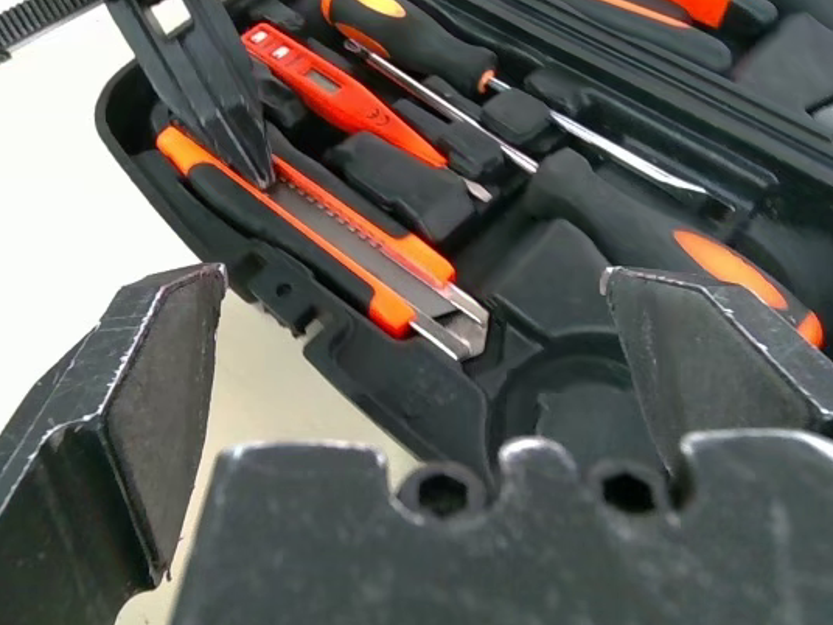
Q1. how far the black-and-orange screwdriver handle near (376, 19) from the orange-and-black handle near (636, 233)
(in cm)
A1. approx. 13.0 cm

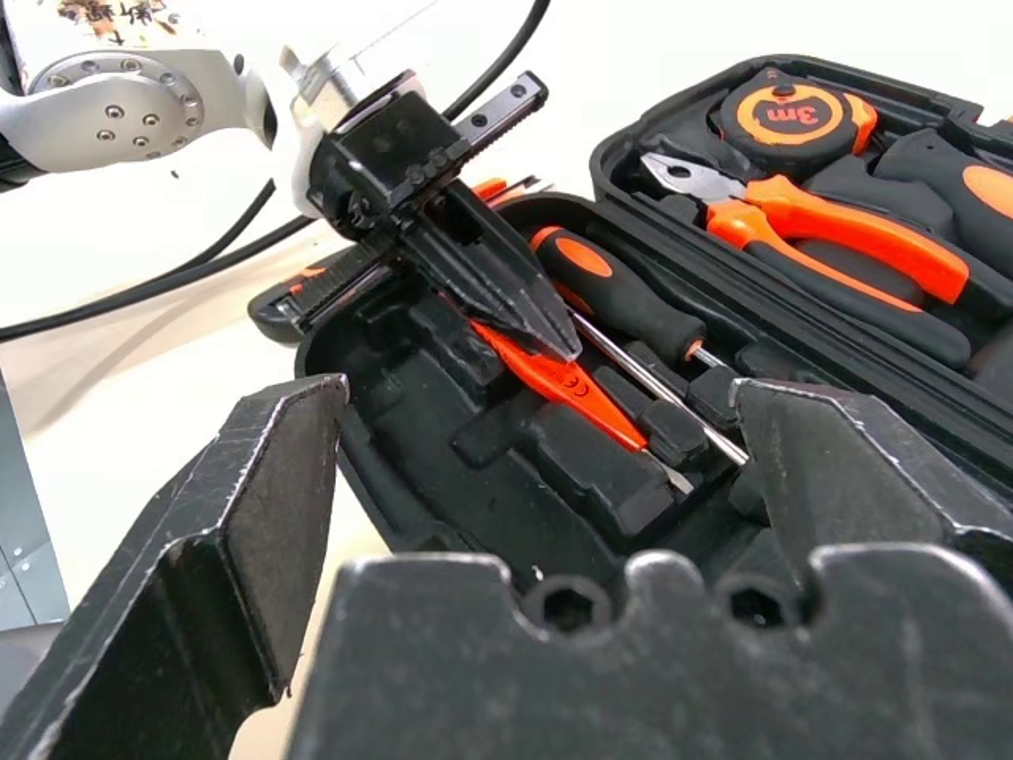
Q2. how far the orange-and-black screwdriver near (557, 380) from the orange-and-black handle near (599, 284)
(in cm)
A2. approx. 4.6 cm

